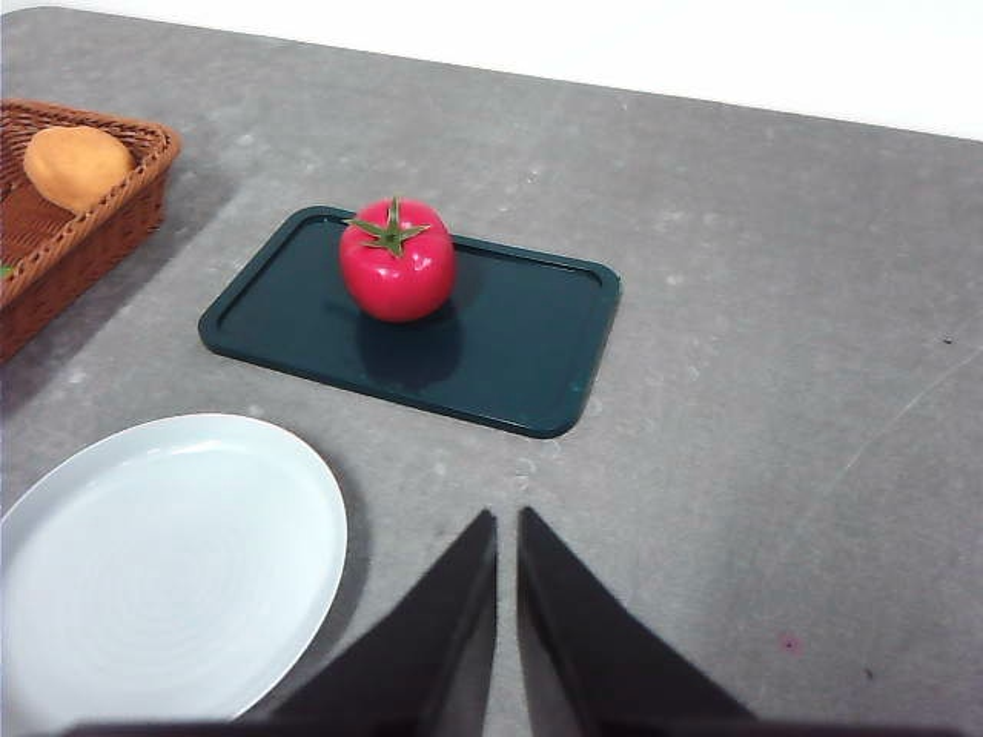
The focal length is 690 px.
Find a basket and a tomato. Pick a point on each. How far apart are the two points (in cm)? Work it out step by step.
Basket: pixel (59, 252), depth ≈ 44.1 cm
Tomato: pixel (397, 246), depth ≈ 43.7 cm
Difference in the image plane ≈ 21.4 cm
Depth difference = 44.1 - 43.7 = 0.4 cm
Total distance = √(difference in the image plane² + depth difference²) = √(21.4² + 0.4²) = 21.4 cm
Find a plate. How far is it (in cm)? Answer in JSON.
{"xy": [175, 556], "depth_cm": 36.2}
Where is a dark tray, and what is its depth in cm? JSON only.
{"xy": [507, 356], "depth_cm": 45.4}
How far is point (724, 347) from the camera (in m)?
0.467
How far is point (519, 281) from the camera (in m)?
0.504
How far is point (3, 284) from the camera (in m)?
0.413
